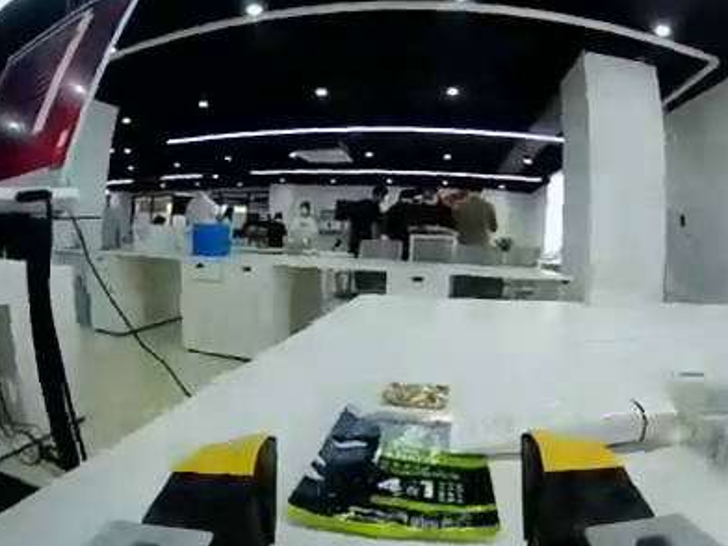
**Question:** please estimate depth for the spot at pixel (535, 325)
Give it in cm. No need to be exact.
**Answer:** 71

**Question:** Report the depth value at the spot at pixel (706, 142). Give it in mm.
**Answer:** 2134

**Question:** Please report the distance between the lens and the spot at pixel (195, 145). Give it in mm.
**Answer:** 4887

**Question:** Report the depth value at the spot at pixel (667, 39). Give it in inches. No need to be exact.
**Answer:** 71

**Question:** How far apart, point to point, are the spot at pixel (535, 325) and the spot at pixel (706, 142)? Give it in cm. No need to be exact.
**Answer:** 305

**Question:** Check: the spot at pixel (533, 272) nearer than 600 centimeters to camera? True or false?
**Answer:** true

